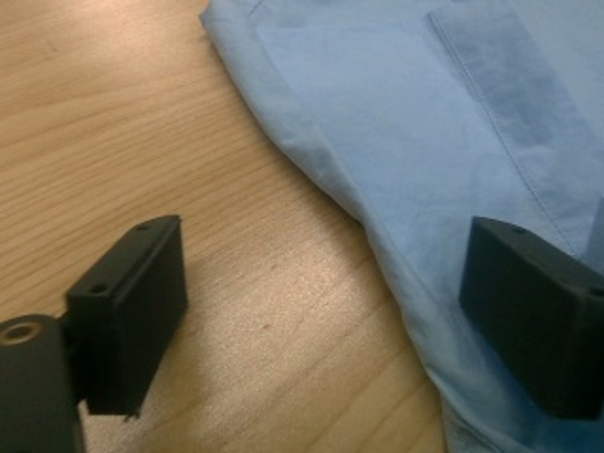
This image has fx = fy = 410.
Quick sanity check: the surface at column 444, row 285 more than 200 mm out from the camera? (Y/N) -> N
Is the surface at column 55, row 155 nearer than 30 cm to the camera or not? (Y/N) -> Y
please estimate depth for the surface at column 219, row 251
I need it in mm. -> Its depth is about 111 mm.
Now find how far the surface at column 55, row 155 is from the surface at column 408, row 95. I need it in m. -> The distance is about 0.112 m.
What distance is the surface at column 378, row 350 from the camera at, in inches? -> Depth: 3.9 in.
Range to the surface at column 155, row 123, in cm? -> Roughly 13.2 cm.
